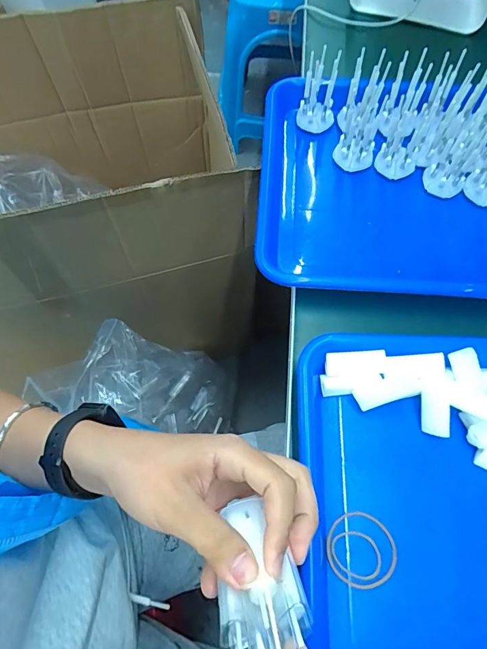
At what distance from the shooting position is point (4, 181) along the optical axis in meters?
0.750

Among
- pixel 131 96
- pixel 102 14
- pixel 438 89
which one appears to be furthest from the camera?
pixel 131 96

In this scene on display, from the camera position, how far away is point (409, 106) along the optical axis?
40.3 centimetres

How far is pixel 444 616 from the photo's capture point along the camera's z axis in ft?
0.903

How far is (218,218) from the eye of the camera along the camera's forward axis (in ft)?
1.808

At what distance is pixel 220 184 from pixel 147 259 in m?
0.163

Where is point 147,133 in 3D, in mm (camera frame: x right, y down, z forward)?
(-197, -391, 837)

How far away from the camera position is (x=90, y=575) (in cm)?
33.2

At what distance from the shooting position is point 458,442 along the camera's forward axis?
1.026 feet

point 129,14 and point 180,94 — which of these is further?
point 180,94

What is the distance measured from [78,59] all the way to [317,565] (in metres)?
0.747

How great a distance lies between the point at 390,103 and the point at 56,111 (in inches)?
23.50

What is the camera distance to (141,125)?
815 millimetres

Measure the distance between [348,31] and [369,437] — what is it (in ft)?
1.639

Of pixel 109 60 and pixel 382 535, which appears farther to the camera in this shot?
pixel 109 60

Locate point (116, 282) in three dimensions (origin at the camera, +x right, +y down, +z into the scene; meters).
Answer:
(-0.189, -0.062, 0.609)

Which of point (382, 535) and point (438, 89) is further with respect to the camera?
point (438, 89)

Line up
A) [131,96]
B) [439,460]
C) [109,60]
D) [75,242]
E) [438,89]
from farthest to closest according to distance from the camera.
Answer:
[131,96], [109,60], [75,242], [438,89], [439,460]

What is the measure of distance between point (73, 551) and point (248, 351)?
0.673 m

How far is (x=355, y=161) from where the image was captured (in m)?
0.410

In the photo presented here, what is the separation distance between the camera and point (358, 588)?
28.1 centimetres

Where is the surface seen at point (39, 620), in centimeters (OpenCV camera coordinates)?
(-14.8, 21.4, 29.8)

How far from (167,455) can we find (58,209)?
35.2 centimetres
